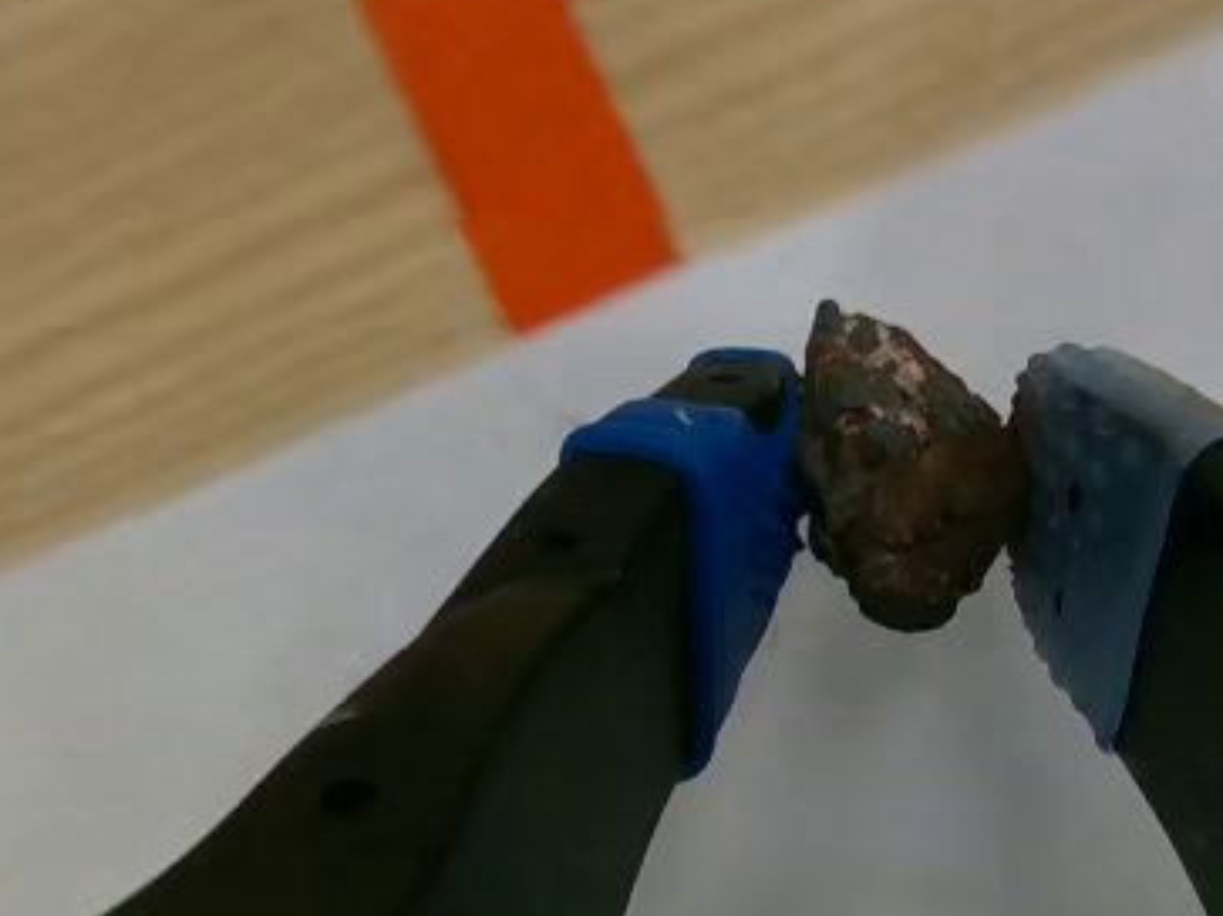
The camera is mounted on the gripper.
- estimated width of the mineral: 1.1 in
